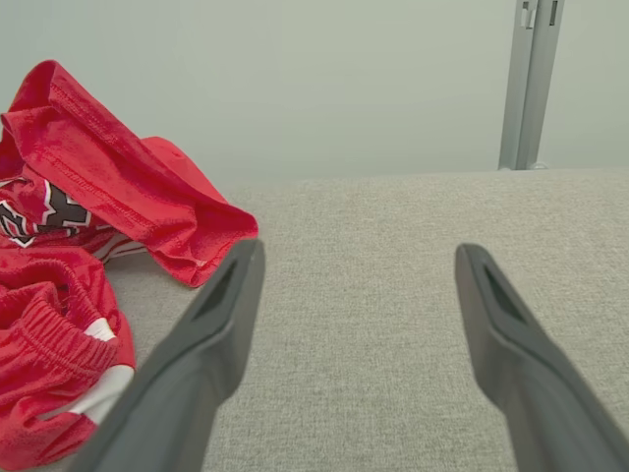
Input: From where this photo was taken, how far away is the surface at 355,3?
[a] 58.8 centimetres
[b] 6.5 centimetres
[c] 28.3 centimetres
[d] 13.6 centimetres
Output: [a]
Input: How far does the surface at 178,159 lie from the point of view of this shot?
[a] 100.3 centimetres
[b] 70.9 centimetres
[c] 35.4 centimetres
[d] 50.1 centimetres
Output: [c]
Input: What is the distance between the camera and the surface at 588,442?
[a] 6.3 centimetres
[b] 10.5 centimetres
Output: [a]
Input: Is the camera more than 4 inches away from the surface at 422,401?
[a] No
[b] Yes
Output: [b]
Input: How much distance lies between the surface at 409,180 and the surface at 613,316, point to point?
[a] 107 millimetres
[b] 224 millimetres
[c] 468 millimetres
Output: [b]
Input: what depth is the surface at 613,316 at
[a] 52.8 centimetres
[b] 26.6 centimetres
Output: [b]
